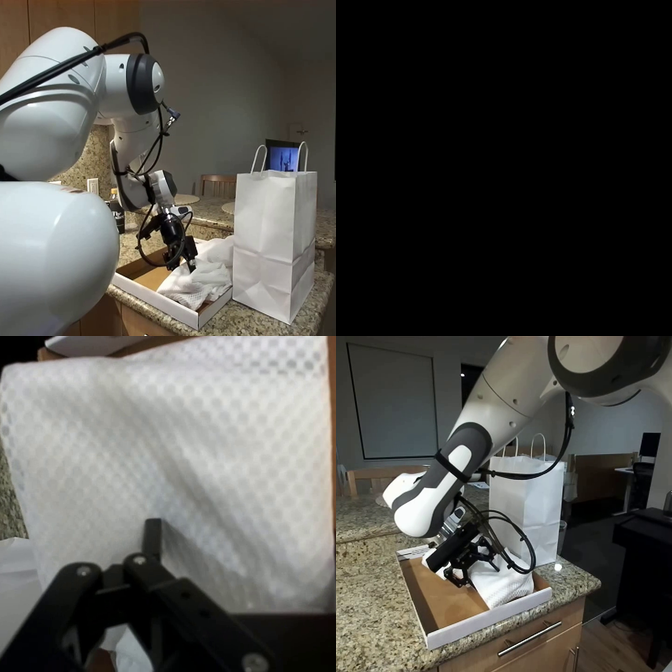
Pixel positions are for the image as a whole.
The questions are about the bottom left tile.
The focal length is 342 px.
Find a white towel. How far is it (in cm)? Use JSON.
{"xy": [199, 443], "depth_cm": 13.3}
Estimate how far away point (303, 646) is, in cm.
8.5
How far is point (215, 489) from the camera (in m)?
0.133
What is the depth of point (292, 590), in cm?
13.3
